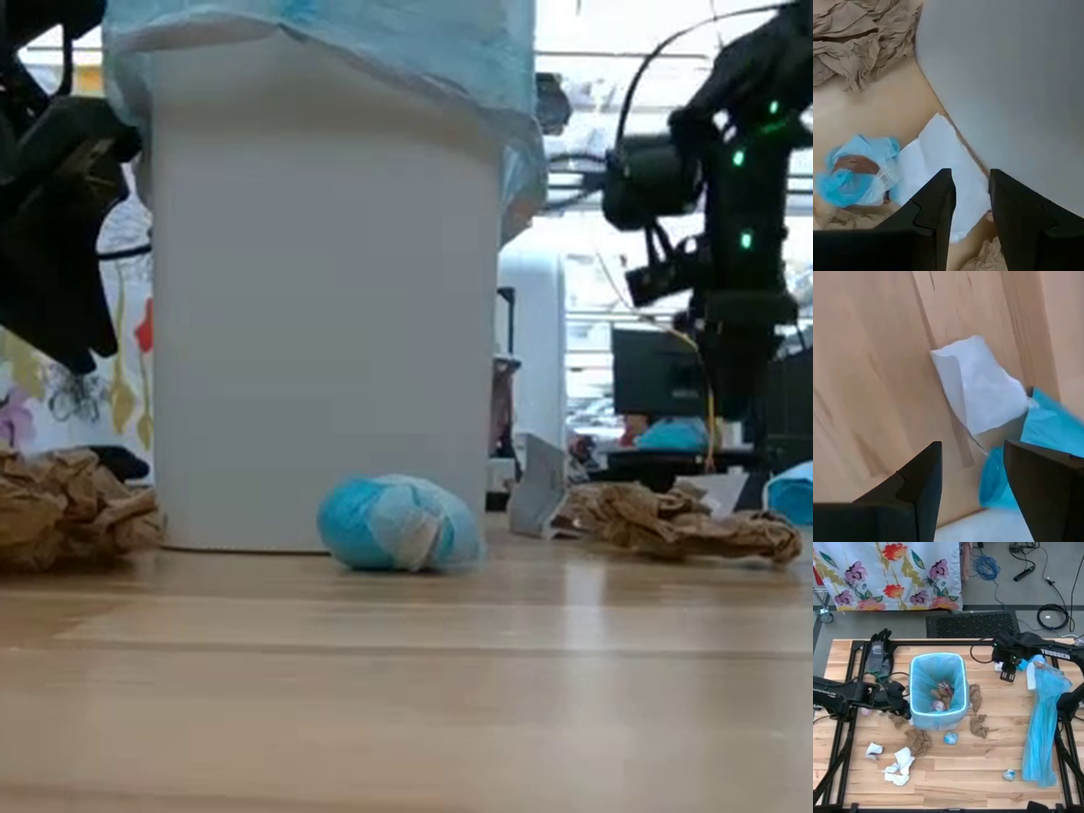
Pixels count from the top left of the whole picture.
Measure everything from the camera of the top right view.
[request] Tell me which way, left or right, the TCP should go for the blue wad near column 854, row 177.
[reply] left
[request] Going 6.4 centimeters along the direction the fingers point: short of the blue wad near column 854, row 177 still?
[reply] No.
